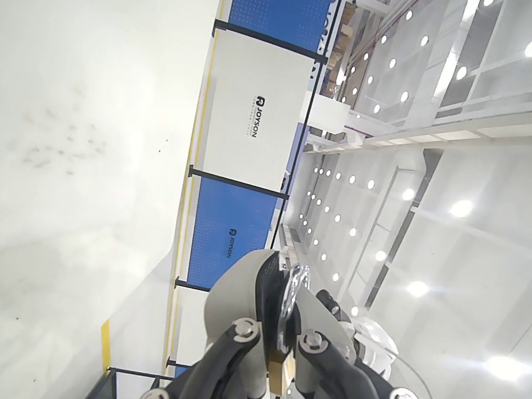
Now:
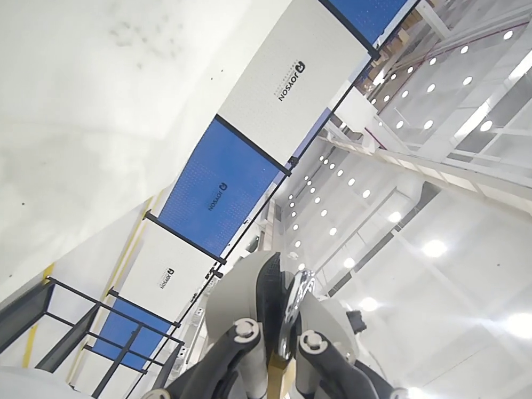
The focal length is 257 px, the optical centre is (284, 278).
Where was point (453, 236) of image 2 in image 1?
[476, 188]
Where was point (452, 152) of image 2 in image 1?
[439, 111]
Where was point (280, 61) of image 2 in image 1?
[240, 103]
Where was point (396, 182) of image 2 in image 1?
[396, 161]
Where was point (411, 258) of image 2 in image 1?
[441, 227]
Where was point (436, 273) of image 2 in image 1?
[474, 232]
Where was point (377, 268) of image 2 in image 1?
[410, 250]
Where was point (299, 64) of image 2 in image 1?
[258, 99]
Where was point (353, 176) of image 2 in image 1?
[352, 173]
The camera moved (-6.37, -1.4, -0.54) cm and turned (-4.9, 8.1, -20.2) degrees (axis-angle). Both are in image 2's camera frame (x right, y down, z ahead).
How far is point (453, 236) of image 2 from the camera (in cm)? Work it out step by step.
Match in image 1: (476, 188)
Lens distortion: too large to triangulate
Depth by eye ≈ 808.7 cm
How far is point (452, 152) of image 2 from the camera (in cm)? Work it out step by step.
Match in image 1: (439, 111)
Lens distortion: too large to triangulate
Depth by eye ≈ 879.7 cm
